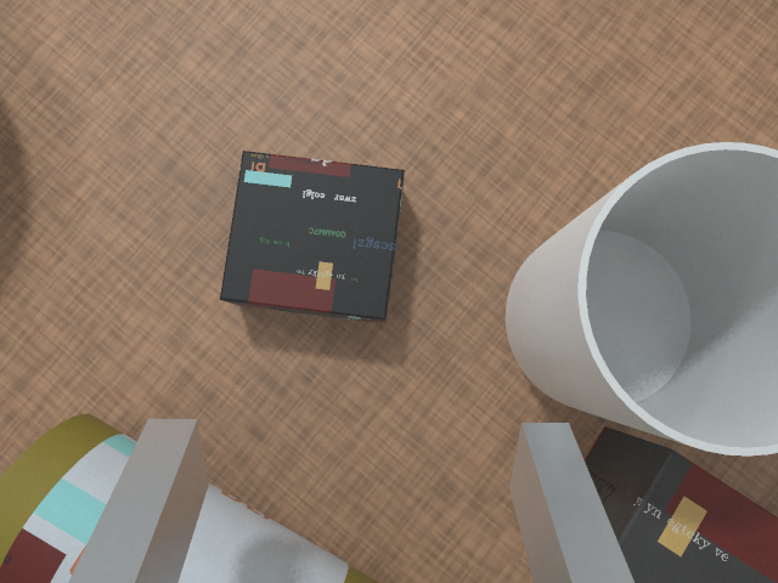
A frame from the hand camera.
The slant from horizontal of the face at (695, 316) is 87 degrees.
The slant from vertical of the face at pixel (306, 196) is 90 degrees.
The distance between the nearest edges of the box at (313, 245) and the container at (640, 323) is 4.8 centimeters.
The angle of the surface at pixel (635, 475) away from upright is 0 degrees.
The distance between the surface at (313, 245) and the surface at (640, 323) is 13.5 centimeters.
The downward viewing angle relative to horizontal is 84 degrees.
